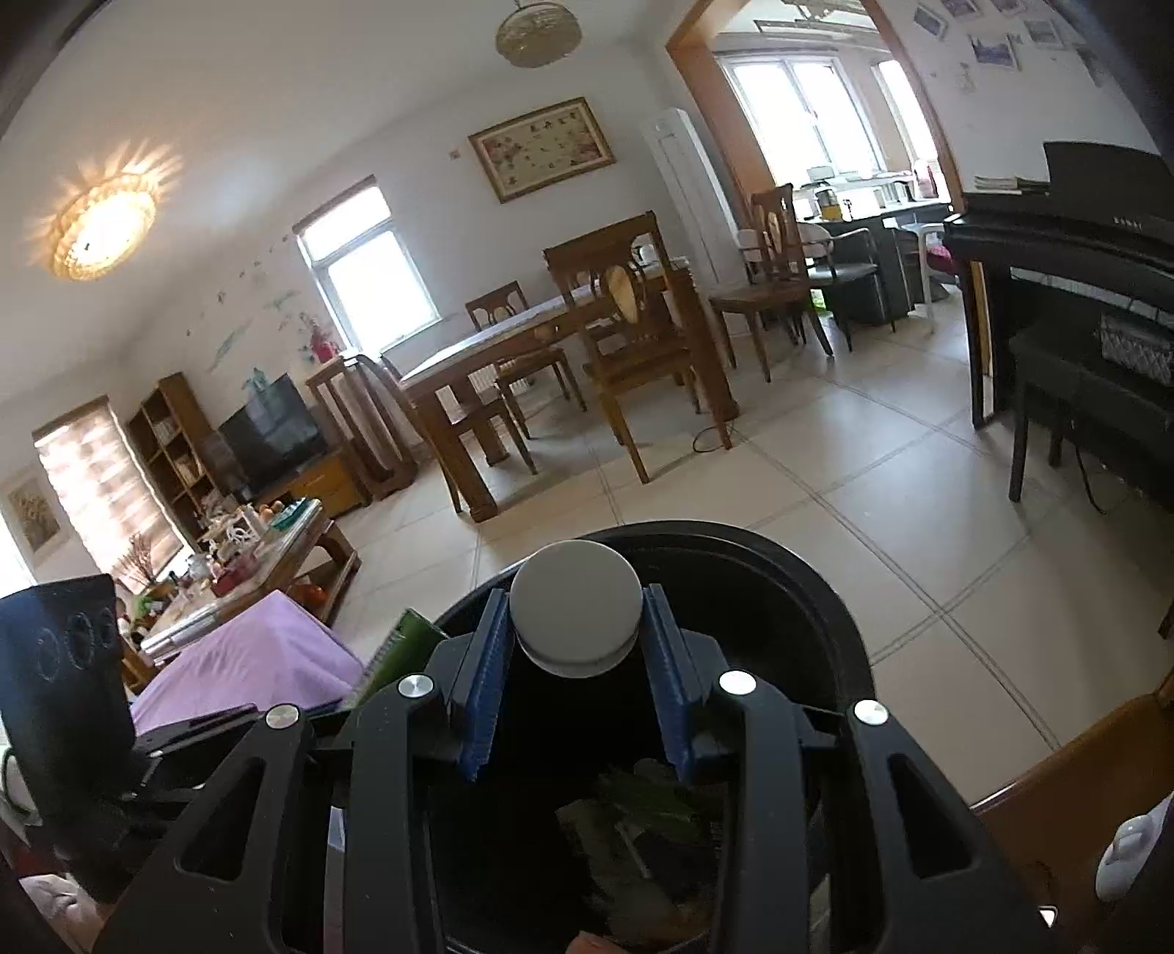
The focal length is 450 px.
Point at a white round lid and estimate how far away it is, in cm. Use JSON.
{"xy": [577, 597], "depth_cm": 11.8}
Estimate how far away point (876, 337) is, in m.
2.322
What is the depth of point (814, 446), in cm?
168.0
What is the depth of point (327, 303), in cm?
323.7
